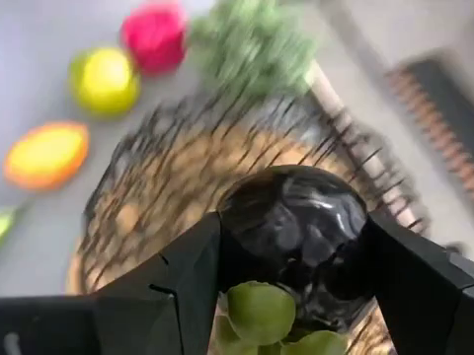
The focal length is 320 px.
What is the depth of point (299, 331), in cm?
9.2
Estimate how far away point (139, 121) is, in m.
0.397
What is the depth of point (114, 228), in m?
0.283
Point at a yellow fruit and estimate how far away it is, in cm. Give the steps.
Pixel: (45, 158)
Edges: (46, 124), (46, 189)
Size in the image = 189 - 124 = 65 px
Physical size ~ 6.6 cm
Distance from the camera = focal length * physical size / size in the image = 320 * 6.6 / 65 = 32.5 cm
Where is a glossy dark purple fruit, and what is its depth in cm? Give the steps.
Pixel: (293, 211)
Edges: (292, 165), (296, 331)
Size in the image = sqrt((296 - 292)**2 + (331 - 165)**2) = 166 px
Physical size ~ 5.0 cm
Distance from the camera = focal length * physical size / size in the image = 320 * 5.0 / 166 = 9.6 cm
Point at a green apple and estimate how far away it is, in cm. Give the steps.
Pixel: (105, 80)
Edges: (73, 94), (134, 71)
Size in the image = sqrt((134 - 73)**2 + (94 - 71)**2) = 65 px
Physical size ~ 6.9 cm
Distance from the camera = focal length * physical size / size in the image = 320 * 6.9 / 65 = 34.0 cm
